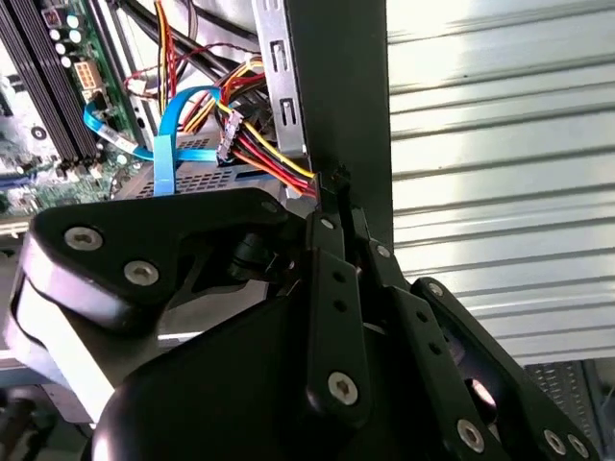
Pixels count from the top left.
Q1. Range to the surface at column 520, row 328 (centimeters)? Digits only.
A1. 46.6

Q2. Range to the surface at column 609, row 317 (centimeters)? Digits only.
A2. 45.7

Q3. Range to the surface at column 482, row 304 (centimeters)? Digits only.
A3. 44.6

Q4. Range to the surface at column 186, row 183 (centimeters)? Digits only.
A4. 23.5

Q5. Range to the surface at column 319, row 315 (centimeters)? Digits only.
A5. 7.7

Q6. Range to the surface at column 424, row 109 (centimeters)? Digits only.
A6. 32.8

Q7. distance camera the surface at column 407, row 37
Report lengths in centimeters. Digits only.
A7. 29.7

